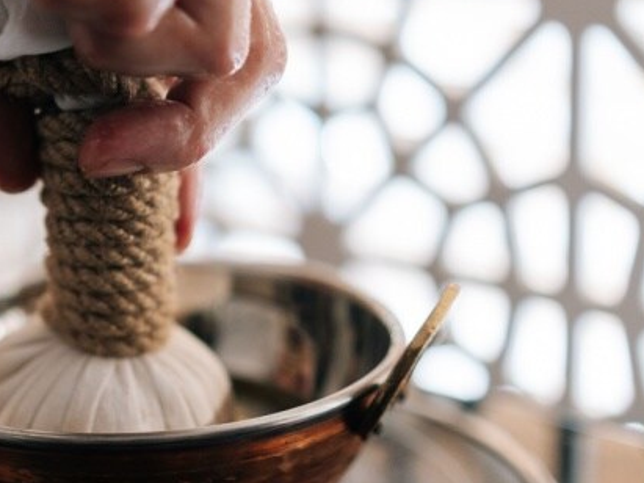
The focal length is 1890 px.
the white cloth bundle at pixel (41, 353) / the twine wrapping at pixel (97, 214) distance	5 centimetres
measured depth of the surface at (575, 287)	67 centimetres
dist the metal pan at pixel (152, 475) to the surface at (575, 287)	24 centimetres
